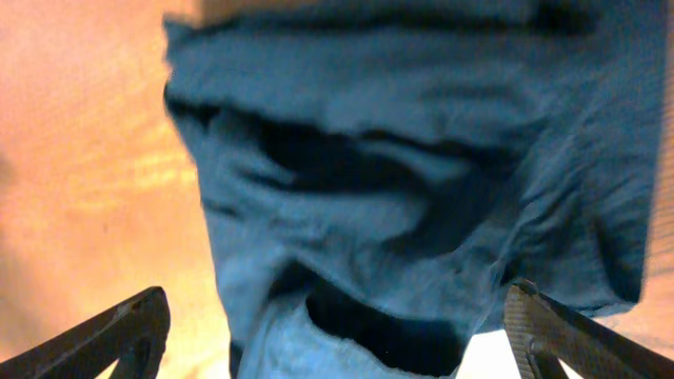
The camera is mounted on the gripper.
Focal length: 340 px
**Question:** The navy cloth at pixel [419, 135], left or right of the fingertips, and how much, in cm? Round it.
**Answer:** The horizontal offset in the image from the tool tip to the navy cloth at pixel [419, 135] is 5 centimeters right.

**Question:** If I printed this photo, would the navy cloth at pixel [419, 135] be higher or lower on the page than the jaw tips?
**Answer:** In the photo, the navy cloth at pixel [419, 135] appears higher than the jaw tips.

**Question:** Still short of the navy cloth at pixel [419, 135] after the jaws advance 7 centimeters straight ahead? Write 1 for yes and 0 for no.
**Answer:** 1

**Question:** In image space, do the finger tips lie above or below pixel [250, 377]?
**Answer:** The finger tips appear above pixel [250, 377] in the camera image.

